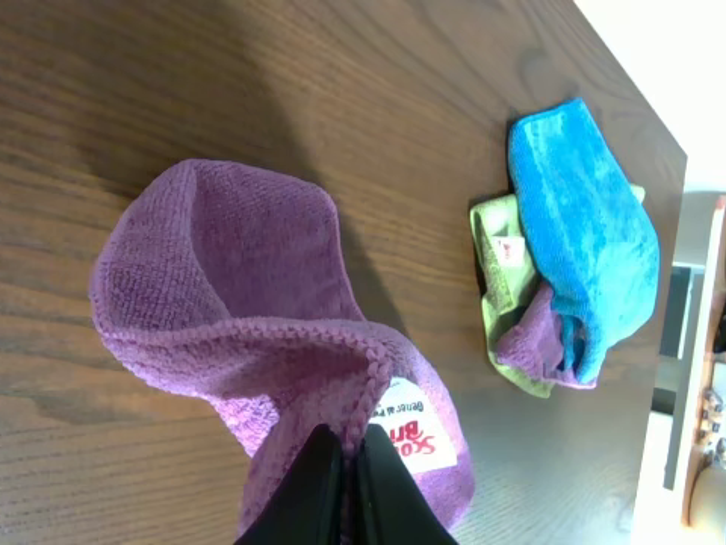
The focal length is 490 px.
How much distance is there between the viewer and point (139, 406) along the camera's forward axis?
0.648 ft

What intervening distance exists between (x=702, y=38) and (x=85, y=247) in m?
0.589

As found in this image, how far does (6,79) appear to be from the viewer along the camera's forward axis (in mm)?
154

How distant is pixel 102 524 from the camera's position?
0.628 feet

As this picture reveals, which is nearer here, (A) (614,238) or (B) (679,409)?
(A) (614,238)

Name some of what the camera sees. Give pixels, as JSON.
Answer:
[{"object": "cloth", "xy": [227, 342]}, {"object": "white tag", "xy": [410, 439]}]

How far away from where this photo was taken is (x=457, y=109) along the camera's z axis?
0.334 m

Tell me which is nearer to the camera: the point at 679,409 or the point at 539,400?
the point at 539,400

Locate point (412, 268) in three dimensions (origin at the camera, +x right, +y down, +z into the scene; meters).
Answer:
(0.031, -0.002, 0.317)

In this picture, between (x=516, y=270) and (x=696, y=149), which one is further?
(x=696, y=149)

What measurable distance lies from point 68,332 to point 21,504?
0.209 ft

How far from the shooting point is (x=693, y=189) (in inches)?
39.94

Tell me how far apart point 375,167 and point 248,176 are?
9.3 cm

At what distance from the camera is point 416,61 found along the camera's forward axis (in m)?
0.299

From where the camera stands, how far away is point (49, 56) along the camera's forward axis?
0.531ft

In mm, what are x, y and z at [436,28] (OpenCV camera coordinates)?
(46, -153, 309)

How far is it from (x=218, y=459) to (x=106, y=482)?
51mm

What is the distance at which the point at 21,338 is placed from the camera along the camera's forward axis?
0.165 m
